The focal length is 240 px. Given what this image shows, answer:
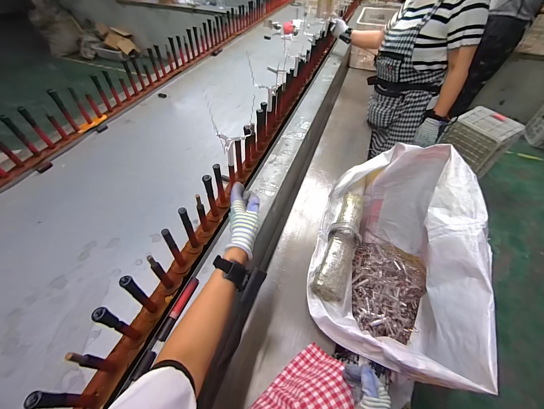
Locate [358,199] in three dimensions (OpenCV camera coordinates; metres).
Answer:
(0.327, -0.020, 0.899)

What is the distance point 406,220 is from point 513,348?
865mm

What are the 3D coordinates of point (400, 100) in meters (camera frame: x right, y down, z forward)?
(0.620, -0.500, 1.156)

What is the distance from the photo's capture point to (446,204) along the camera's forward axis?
29.08 inches

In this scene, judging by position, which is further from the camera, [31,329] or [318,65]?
[318,65]

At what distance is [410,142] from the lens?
119.2 centimetres

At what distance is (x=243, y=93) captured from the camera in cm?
114.1

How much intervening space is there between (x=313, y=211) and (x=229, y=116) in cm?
52.7

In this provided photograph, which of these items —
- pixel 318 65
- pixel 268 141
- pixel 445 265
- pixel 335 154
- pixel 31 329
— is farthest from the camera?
pixel 318 65

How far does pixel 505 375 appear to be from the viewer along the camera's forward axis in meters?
1.113

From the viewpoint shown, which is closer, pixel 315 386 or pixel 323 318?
pixel 315 386

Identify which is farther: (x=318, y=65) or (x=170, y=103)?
(x=318, y=65)

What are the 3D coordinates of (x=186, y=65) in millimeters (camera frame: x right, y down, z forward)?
(-457, -739, 1276)

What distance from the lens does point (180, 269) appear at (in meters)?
0.538

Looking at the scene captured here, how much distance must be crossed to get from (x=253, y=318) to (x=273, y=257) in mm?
194

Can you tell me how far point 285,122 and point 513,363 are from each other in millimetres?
1541

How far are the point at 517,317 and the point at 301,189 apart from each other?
133.6 cm

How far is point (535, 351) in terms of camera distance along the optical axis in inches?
46.23

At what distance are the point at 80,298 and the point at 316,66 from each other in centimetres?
143.2

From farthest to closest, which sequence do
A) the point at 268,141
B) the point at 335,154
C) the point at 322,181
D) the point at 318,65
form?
the point at 318,65 > the point at 335,154 > the point at 322,181 > the point at 268,141

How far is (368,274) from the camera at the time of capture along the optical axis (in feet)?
3.272

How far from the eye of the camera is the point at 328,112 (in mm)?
1379

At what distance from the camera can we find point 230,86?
1.156m
